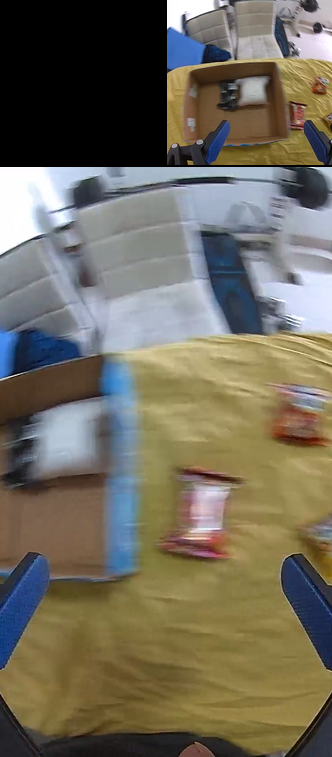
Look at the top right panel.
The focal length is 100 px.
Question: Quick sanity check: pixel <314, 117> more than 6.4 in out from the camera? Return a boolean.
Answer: true

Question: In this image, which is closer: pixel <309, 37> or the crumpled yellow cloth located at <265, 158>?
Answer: the crumpled yellow cloth located at <265, 158>

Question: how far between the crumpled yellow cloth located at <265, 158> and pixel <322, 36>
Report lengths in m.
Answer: 2.552 m

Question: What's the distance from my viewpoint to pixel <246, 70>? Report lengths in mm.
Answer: 371 mm

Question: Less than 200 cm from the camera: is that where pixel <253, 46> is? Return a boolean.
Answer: true

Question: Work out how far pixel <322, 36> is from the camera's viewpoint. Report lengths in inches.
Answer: 67.5 in

